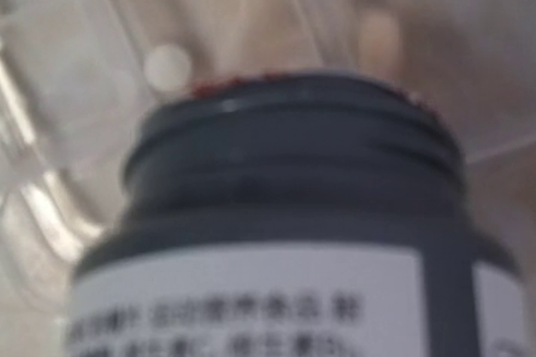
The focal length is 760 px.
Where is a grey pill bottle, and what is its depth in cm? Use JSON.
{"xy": [297, 336], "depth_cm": 6.0}
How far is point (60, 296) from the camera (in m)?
0.150
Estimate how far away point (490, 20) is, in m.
0.136
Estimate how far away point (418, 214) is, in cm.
7.2
